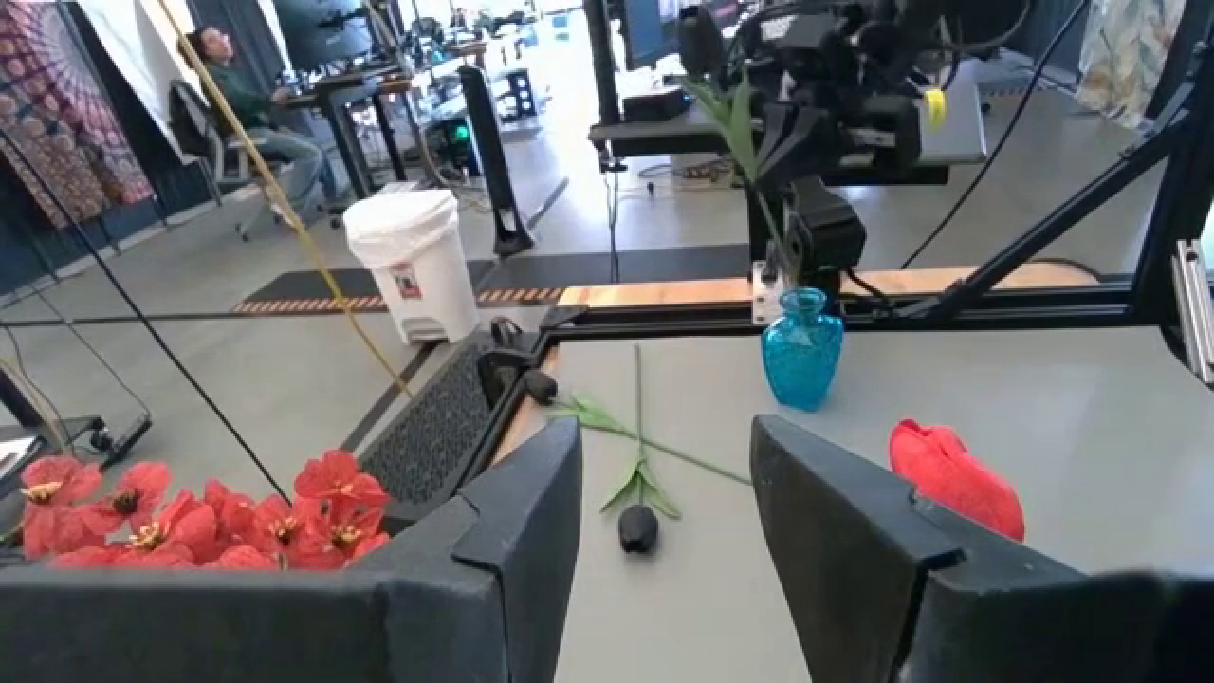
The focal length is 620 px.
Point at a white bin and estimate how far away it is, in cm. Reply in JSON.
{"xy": [403, 224], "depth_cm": 232.5}
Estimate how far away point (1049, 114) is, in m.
3.859
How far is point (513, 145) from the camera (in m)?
5.212
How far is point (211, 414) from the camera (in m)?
2.435
